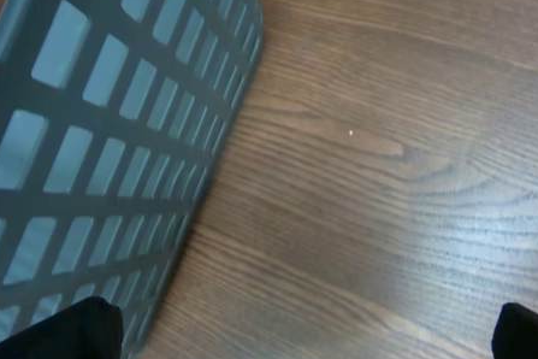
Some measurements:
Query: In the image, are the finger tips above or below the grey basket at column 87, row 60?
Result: below
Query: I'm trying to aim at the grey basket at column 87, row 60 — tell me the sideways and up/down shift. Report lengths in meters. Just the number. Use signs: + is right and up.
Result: [-0.08, 0.05]
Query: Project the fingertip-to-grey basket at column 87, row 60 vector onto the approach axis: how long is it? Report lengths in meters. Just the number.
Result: 0.07
